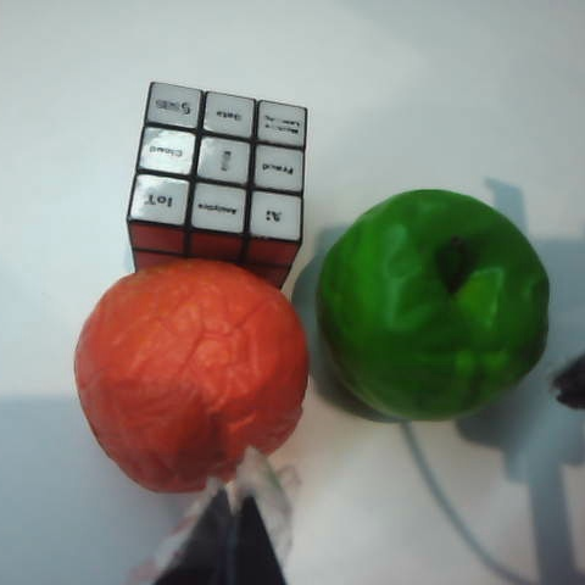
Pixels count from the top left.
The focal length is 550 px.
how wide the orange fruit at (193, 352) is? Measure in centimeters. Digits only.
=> 6.8
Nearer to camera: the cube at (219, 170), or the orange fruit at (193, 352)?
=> orange fruit
